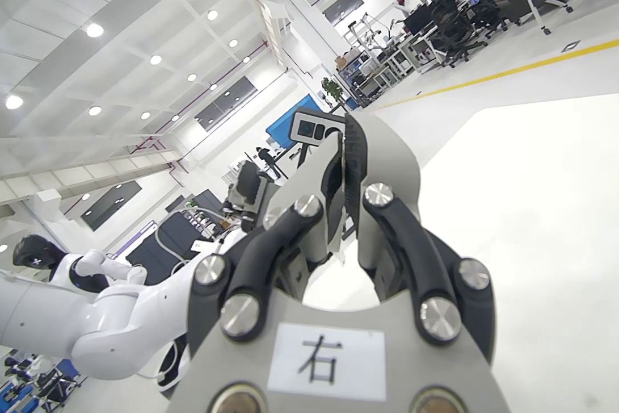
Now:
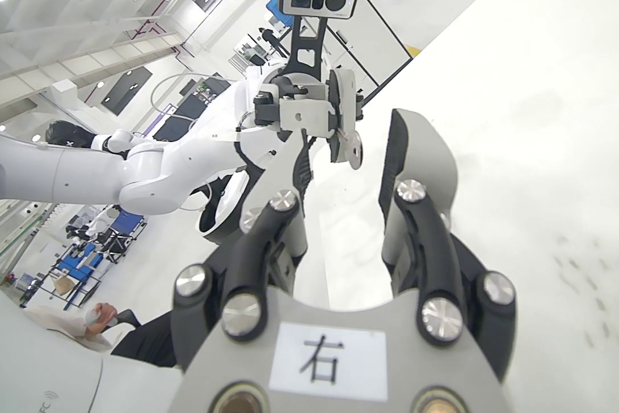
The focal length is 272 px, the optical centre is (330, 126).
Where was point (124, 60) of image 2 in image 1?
[117, 173]
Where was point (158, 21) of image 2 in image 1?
[160, 138]
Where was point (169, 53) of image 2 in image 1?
[164, 168]
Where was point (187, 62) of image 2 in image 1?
[180, 178]
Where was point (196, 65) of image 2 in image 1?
[189, 181]
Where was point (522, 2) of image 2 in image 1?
[503, 136]
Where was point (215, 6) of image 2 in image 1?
[217, 127]
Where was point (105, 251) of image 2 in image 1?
[42, 397]
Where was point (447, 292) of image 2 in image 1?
on the gripper
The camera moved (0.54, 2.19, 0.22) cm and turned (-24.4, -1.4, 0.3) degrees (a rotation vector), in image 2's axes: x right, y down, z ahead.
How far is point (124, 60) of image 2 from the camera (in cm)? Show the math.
Match in image 1: (117, 173)
Lens distortion: too large to triangulate
Estimated depth ≈ 582.1 cm
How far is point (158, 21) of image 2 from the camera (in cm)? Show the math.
Match in image 1: (160, 138)
Lens distortion: too large to triangulate
Estimated depth ≈ 642.7 cm
